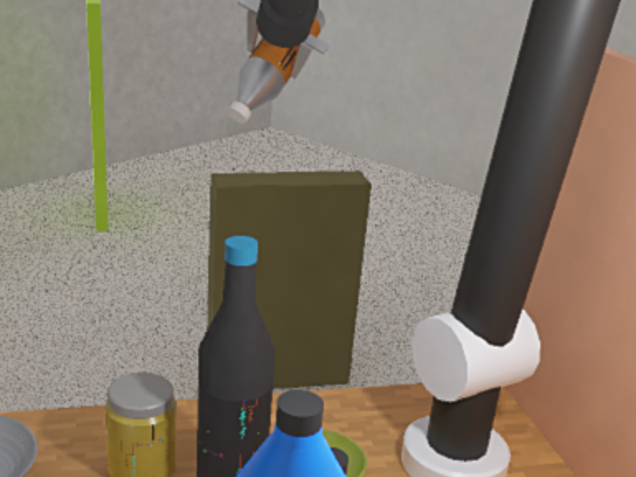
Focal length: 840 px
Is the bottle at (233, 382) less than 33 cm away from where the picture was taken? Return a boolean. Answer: false
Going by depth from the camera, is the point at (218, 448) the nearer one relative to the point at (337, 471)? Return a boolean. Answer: false
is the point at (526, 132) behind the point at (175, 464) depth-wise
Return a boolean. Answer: false
